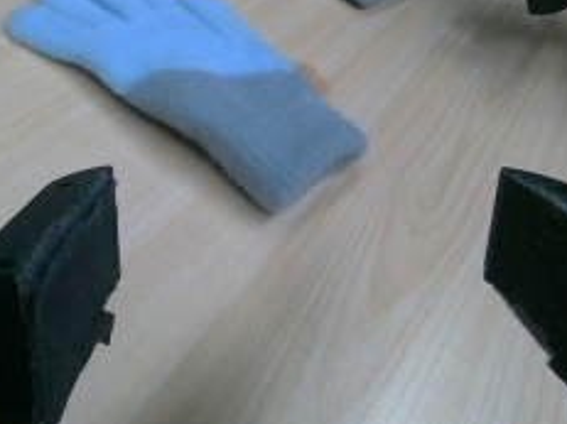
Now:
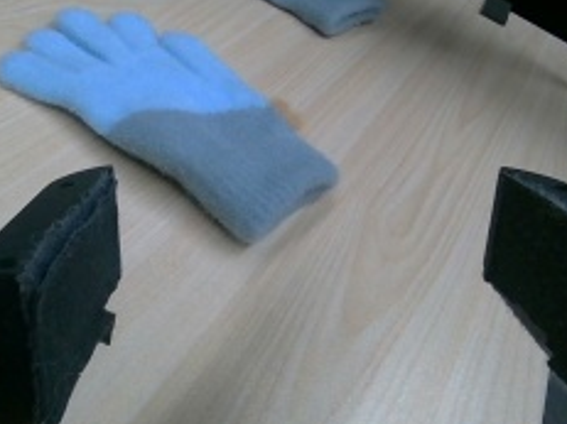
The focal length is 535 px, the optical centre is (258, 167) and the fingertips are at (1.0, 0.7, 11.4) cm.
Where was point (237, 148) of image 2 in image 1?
[262, 112]
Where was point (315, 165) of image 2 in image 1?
[343, 133]
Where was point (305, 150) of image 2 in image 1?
[333, 117]
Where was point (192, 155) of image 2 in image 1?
[215, 118]
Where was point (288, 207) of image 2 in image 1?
[316, 175]
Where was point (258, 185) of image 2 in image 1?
[285, 151]
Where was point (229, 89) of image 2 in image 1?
[253, 51]
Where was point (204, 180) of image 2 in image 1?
[229, 144]
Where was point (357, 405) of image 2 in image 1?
[387, 384]
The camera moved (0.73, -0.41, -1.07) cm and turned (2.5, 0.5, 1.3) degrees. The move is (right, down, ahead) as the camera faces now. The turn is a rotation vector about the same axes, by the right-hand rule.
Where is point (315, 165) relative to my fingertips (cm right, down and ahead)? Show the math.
Same point in image 1: (343, 133)
Lens distortion: small
With the camera's turn undone = (343, 133) rotated by (-2.5, -0.5, -1.3) degrees = (338, 155)
Shift in x = 338 − 315 = 23 px
Pixels from centre = 338 − 258 = 80 px
Depth = (focal length × move right − pixels from centre × move ahead) ÷ shift = (535 × 0.73 − 80 × (-1.07)) ÷ 23 = (390.55 − (-85.6)) ÷ 23 = 476.15 ÷ 23 = 20.7 cm
Right of the camera = (x − centre x) × depth ÷ focal length = (315 − 258) × 20.7 ÷ 535 = 2.2 cm
Down from the camera = (y − centre y) × depth ÷ focal length = (165 − 167) × 20.7 ÷ 535 = -0.1 cm
Offset = (right, down, depth) − fingertips = (2.2, -0.1, 20.7) − (1.0, 0.7, 11.4) = (1.2, -0.8, 9.3) cm
Between the fingers? no
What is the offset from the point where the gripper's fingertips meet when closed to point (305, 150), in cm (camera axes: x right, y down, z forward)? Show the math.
Same point in image 1: (333, 117)
Lens distortion: small
With the camera's turn undone = (333, 117) rotated by (-2.5, -0.5, -1.3) degrees = (327, 139)
Shift in x = 327 − 305 = 22 px
Pixels from centre = 327 − 258 = 69 px
Depth = (focal length × move right − pixels from centre × move ahead) ÷ shift = (535 × 0.73 − 69 × (-1.07)) ÷ 22 = (390.55 − (-73.83)) ÷ 22 = 464.38 ÷ 22 = 21.1 cm
Right of the camera = (x − centre x) × depth ÷ focal length = (305 − 258) × 21.1 ÷ 535 = 1.9 cm
Down from the camera = (y − centre y) × depth ÷ focal length = (150 − 167) × 21.1 ÷ 535 = -0.7 cm
Offset = (right, down, depth) − fingertips = (1.9, -0.7, 21.1) − (1.0, 0.7, 11.4) = (0.9, -1.4, 9.7) cm
Between the fingers? no
